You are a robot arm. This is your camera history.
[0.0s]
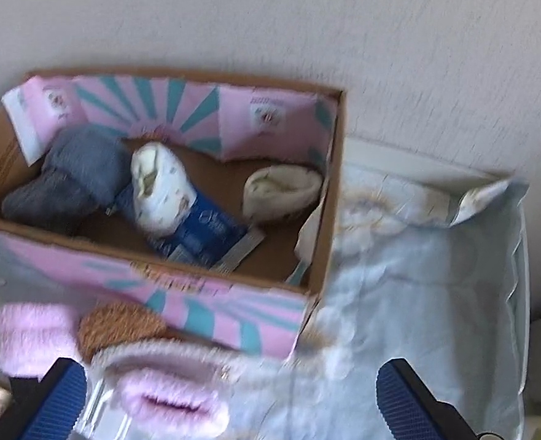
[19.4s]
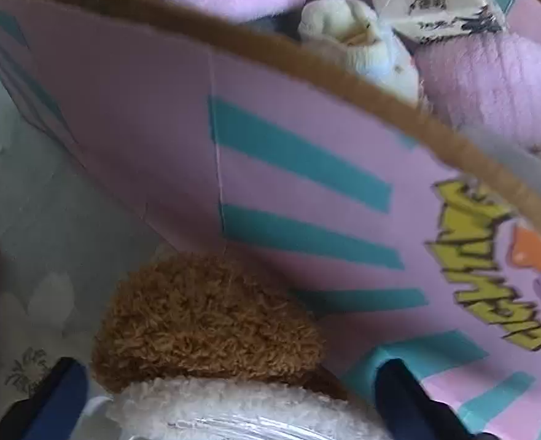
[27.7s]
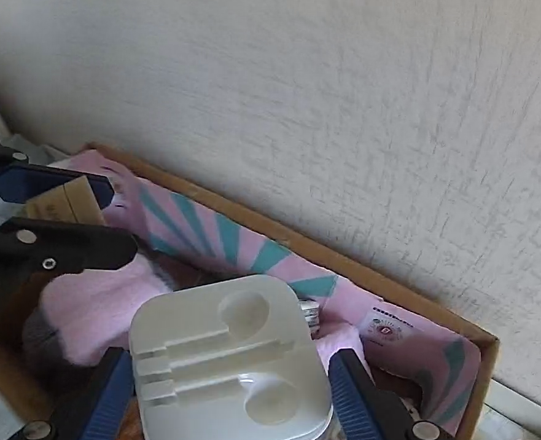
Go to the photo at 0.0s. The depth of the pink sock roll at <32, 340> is 23.1 cm.
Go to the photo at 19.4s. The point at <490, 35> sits 12.2 cm from the camera.
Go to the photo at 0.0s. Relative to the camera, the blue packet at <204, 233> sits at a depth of 30.4 cm.
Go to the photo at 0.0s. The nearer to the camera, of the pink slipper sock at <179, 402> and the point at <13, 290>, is the pink slipper sock at <179, 402>.
